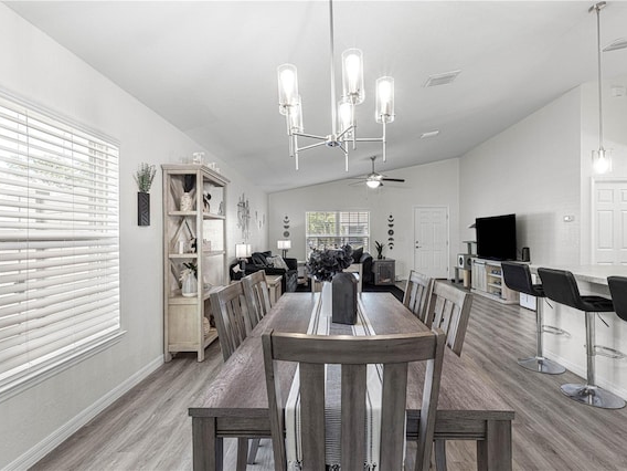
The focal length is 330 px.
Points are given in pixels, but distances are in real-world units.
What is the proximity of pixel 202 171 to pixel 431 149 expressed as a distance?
18.3 feet

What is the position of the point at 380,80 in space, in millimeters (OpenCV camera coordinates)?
(404, -930, 1957)

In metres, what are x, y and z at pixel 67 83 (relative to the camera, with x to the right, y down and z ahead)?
(-1.56, -0.97, 2.15)

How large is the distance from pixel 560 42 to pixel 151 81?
3857mm

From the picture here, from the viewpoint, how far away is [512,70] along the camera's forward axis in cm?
363

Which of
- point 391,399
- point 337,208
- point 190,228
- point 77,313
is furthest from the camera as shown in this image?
point 337,208

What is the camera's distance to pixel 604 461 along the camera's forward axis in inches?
71.3

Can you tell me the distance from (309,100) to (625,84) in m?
4.58

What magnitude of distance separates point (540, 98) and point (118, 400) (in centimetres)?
637

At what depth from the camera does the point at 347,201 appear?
9.31 metres

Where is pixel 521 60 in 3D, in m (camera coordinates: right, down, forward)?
(2.21, -1.86, 3.41)

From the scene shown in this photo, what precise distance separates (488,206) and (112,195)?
7.18 m

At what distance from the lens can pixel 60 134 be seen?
2112 millimetres

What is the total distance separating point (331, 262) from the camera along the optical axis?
6.08 ft

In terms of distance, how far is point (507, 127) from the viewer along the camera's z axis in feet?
20.7

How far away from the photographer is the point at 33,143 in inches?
76.0

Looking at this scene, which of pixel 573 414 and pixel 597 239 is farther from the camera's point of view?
pixel 597 239

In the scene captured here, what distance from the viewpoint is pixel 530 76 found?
12.9ft

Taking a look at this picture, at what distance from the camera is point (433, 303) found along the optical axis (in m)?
2.10

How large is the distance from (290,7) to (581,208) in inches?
185

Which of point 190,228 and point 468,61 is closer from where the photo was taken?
point 468,61

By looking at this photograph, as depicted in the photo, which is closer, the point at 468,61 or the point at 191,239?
the point at 468,61

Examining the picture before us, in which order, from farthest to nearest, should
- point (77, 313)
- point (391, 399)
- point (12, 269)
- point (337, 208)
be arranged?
point (337, 208)
point (77, 313)
point (12, 269)
point (391, 399)
